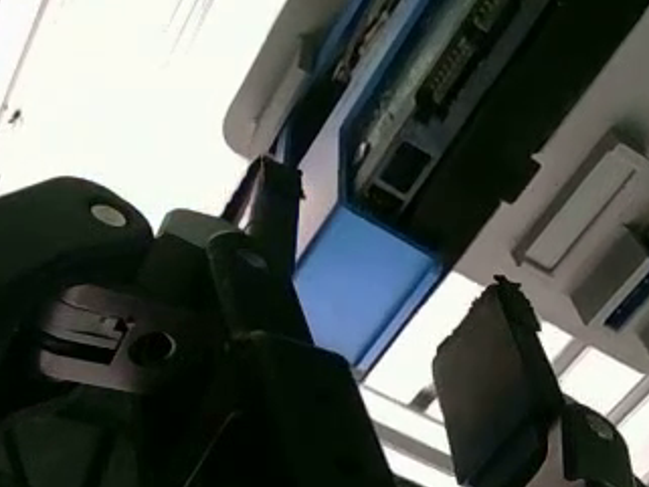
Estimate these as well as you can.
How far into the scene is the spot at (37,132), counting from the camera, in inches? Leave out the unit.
11.7
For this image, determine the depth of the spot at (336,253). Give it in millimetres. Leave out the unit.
138
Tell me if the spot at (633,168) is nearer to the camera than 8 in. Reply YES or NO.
NO
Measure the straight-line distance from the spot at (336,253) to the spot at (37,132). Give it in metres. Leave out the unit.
0.196
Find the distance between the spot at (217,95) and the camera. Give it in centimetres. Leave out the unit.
29.0
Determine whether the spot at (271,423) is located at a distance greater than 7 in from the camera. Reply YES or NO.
NO
